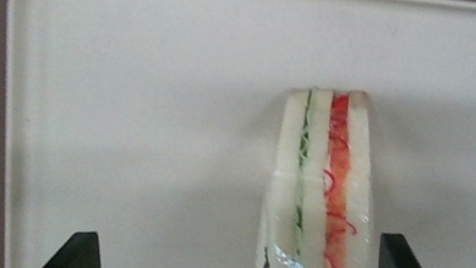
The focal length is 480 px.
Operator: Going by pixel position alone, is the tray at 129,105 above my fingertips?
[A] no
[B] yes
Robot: [B]
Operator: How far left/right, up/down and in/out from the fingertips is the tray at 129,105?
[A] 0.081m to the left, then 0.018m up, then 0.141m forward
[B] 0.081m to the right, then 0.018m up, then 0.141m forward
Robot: [A]
